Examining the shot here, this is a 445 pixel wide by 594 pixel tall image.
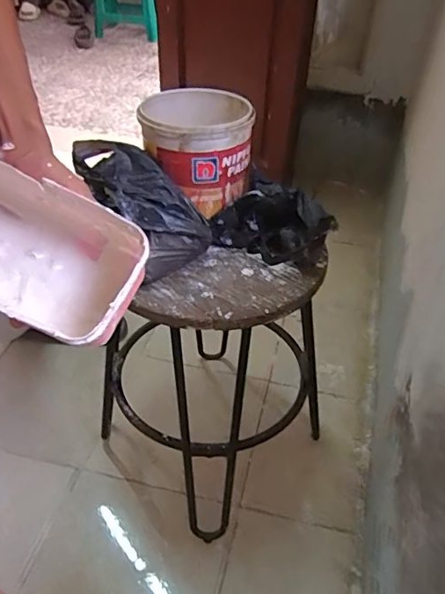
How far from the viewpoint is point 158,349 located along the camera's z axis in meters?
1.204

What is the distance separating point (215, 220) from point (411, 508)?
1.468 feet

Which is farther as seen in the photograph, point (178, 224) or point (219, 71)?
point (219, 71)

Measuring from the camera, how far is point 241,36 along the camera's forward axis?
1418 mm

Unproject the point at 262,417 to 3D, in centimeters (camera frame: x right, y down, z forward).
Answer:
(8.5, 25.8, 107.6)

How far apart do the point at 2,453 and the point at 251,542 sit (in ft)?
1.644

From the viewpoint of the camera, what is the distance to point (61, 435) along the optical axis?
1.018m

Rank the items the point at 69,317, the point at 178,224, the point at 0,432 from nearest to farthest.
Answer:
the point at 69,317 → the point at 178,224 → the point at 0,432

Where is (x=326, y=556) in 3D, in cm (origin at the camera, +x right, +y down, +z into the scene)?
(17.5, 43.7, 84.0)

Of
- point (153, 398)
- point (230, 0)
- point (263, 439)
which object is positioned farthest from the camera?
point (230, 0)

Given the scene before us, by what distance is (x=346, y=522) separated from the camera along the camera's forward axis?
0.882 meters

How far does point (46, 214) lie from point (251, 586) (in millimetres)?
670

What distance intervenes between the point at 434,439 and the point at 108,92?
2.586 m

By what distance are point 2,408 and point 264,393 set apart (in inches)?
21.72

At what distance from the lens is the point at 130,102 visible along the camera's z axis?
2599mm

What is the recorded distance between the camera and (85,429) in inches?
40.32

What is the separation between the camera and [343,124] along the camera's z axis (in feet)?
5.645

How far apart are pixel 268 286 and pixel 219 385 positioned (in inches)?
19.87

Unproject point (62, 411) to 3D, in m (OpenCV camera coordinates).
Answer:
(-0.331, 0.239, 1.061)

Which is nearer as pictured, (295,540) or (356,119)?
(295,540)

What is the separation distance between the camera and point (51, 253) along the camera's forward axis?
0.474 metres

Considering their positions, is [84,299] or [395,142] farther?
[395,142]

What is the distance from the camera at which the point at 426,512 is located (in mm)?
556
